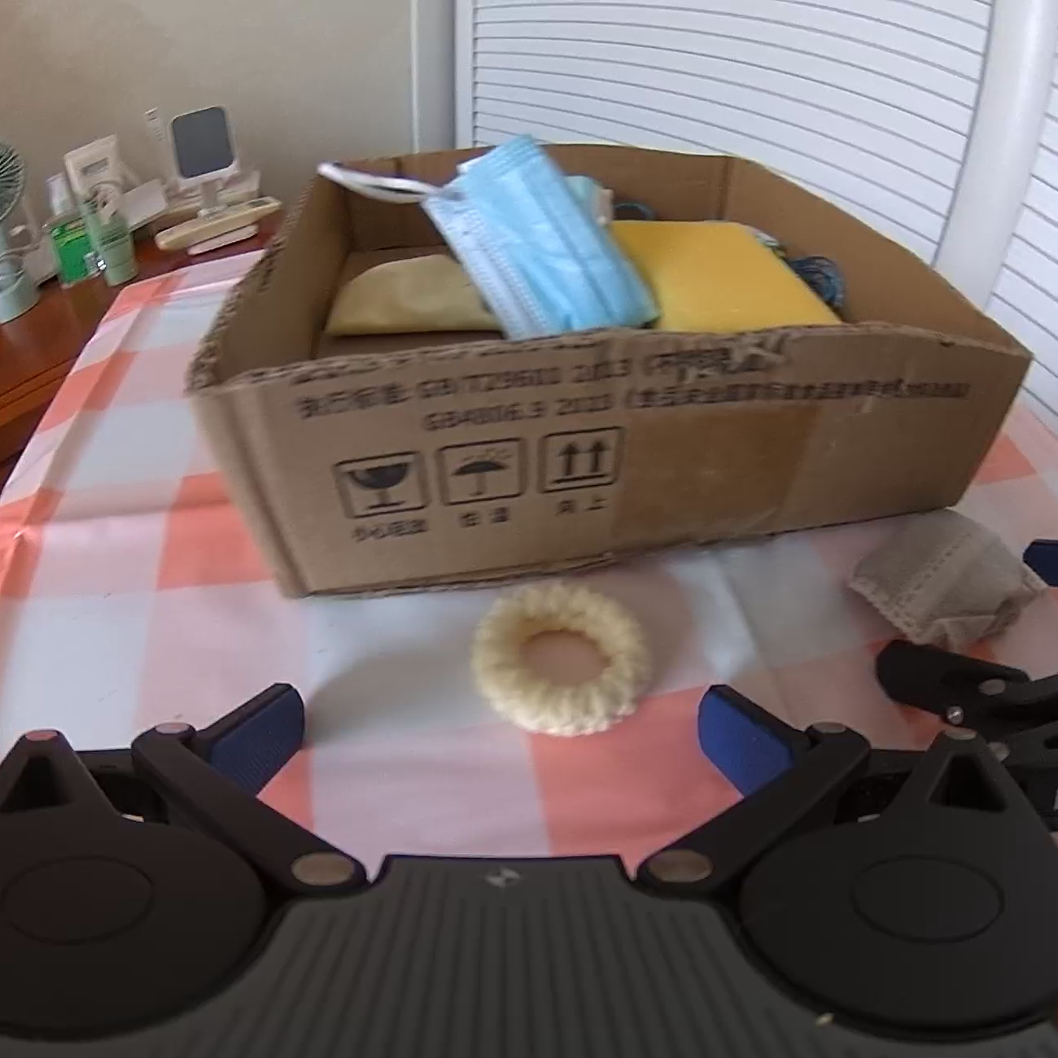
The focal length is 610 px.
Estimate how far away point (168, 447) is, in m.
0.216
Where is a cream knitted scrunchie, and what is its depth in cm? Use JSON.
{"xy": [533, 703], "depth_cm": 14.5}
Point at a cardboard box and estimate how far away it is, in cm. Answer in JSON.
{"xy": [379, 465], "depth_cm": 13.5}
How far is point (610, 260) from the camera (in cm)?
19.0
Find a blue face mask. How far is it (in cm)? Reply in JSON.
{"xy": [538, 255], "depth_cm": 19.2}
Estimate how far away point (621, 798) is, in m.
0.133
